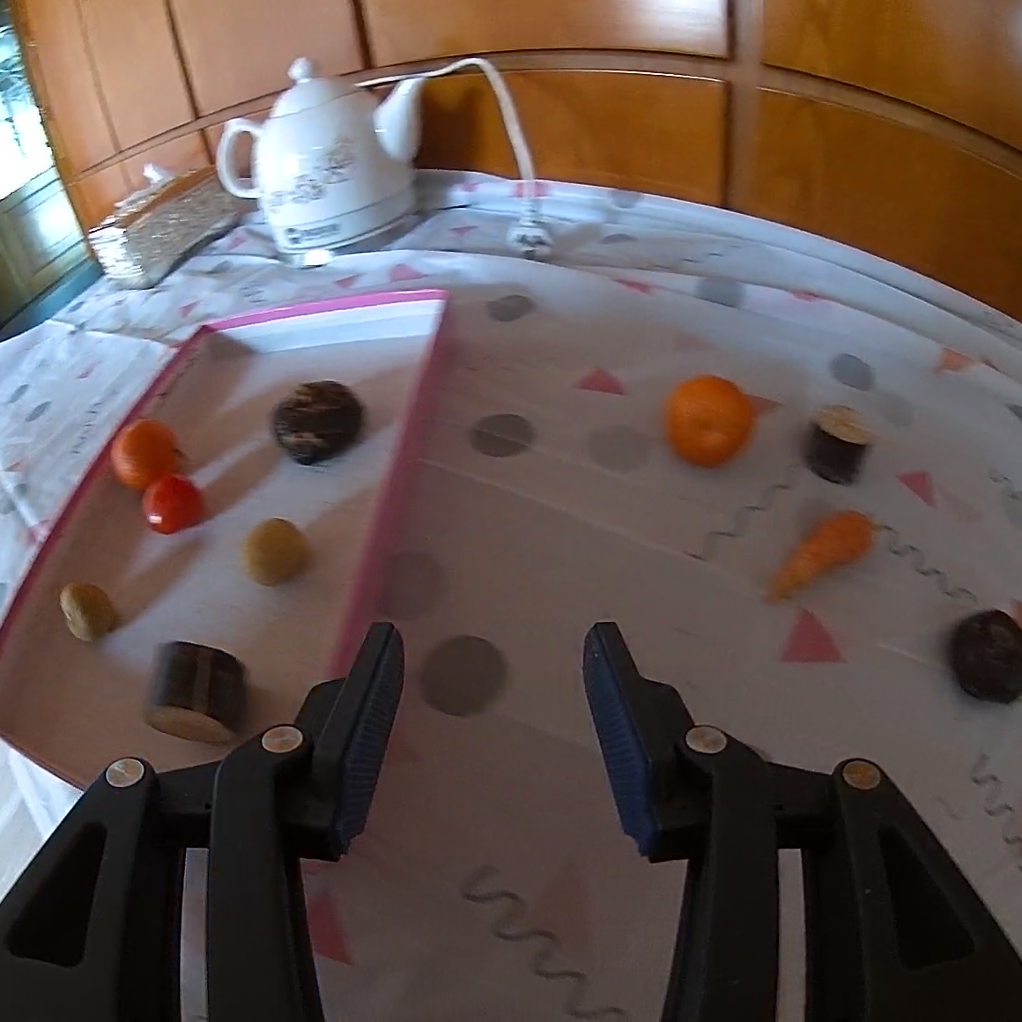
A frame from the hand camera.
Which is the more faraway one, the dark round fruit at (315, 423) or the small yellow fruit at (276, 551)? The dark round fruit.
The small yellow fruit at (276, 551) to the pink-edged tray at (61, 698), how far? Approx. 13.7 centimeters.
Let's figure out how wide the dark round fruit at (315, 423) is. Approx. 4.4 centimeters.
